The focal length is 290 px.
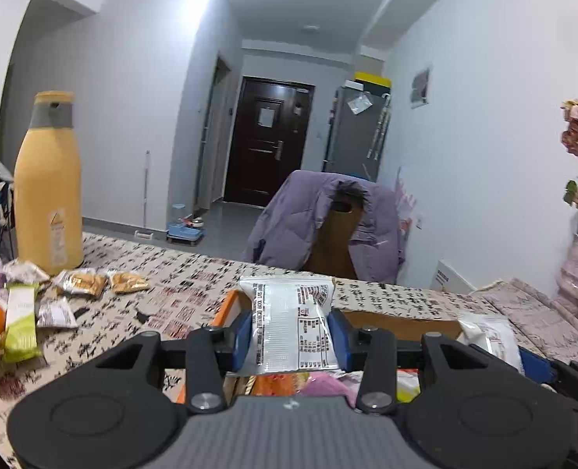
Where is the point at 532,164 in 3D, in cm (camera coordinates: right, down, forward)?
(93.0, -28.0, 80.1)

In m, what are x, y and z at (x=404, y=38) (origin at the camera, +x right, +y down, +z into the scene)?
(1.183, -2.045, 2.352)

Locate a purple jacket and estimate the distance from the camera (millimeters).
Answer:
(297, 215), 1110 millimeters

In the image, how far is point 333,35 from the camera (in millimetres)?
3208

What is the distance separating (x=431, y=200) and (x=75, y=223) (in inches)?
71.03

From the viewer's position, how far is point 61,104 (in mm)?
324

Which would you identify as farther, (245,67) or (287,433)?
(245,67)

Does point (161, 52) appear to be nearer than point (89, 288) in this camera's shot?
No

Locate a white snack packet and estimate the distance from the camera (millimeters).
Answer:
(293, 324), 130 millimeters

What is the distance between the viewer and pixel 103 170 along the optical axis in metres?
2.427

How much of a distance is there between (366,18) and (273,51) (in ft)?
5.845

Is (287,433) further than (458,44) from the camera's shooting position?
No

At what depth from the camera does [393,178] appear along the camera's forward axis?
95.88 inches

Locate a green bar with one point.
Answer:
[20,326]

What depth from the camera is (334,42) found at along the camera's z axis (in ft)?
11.255

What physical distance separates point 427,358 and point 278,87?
15.871ft

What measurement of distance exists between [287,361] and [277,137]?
4.678m

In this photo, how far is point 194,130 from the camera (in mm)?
2896

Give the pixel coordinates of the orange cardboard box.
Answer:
(226, 316)

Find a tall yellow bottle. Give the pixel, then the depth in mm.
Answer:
(47, 199), 345 mm

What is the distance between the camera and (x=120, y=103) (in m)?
2.258

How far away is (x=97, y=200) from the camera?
8.215 ft
